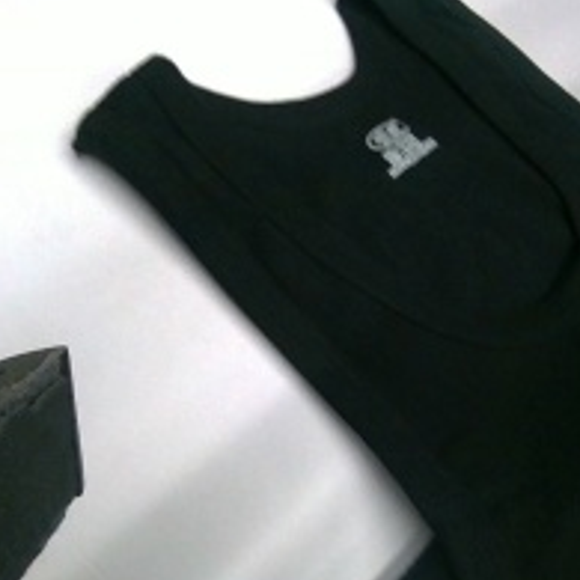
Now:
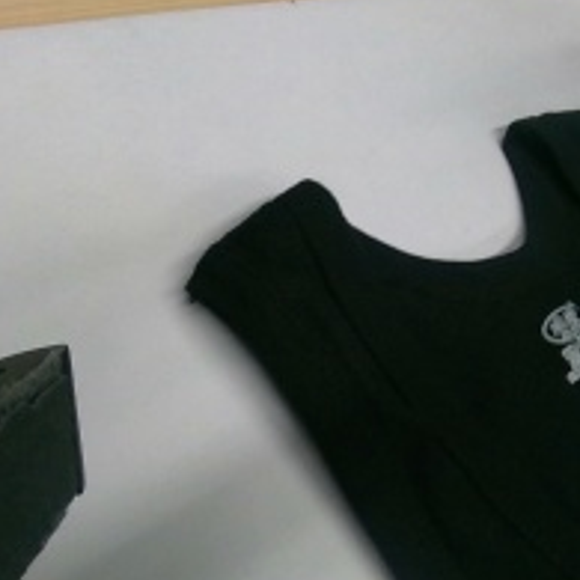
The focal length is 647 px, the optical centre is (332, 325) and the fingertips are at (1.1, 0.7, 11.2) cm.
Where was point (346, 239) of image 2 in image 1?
[192, 98]
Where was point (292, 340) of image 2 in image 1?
[156, 171]
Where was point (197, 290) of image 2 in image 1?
[82, 146]
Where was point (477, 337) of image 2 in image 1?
[308, 153]
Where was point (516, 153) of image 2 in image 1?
[347, 9]
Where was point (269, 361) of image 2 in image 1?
[140, 186]
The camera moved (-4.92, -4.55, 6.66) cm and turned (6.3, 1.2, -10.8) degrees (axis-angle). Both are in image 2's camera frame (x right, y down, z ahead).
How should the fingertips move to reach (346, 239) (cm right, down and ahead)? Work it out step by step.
Same point in image 1: (192, 98)
Lens distortion: small
Without the rotation = (192, 98) rotated by (-6.3, -1.2, 10.8) degrees = (220, 152)
Disparity in x = 220 − 346 = -126 px
Pixels from centre = 220 − 332 = -112 px
Depth = (focal length × move right − pixels from centre × move ahead) / disparity = (647 × (-4.92) − (-112) × 6.66) / (-126) = (-3183.24 − (-745.92)) / (-126) = -2437.32 / (-126) = 19.3 cm
Right of the camera = (x − centre x) × depth / focal length = (346 − 332) × 19.3 / 647 = 0.4 cm
Down from the camera = (y − centre y) × depth / focal length = (239 − 325) × 19.3 / 647 = -2.6 cm
Offset = (right, down, depth) − fingertips = (0.4, -2.6, 19.3) − (1.1, 0.7, 11.2) = (-0.7, -3.3, 8.1) cm
Would the fingertips close on that exact spot? no
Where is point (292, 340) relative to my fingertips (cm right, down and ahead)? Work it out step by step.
Same point in image 1: (156, 171)
Lens distortion: small
Without the rotation = (156, 171) rotated by (-6.3, -1.2, 10.8) degrees = (170, 213)
Disparity in y = 213 − 340 = -127 px
Pixels from centre = 213 − 325 = -112 px
Depth = (focal length × move down − pixels from centre × move ahead) / disparity = (647 × (-4.55) − (-112) × 6.66) / (-127) = (-2943.85 − (-745.92)) / (-127) = -2197.93 / (-127) = 17.3 cm
Right of the camera = (x − centre x) × depth / focal length = (292 − 332) × 17.3 / 647 = -1.1 cm
Down from the camera = (y − centre y) × depth / focal length = (340 − 325) × 17.3 / 647 = 0.4 cm
Offset = (right, down, depth) − fingertips = (-1.1, 0.4, 17.3) − (1.1, 0.7, 11.2) = (-2.2, -0.3, 6.1) cm
Would the fingertips close on that exact spot? no
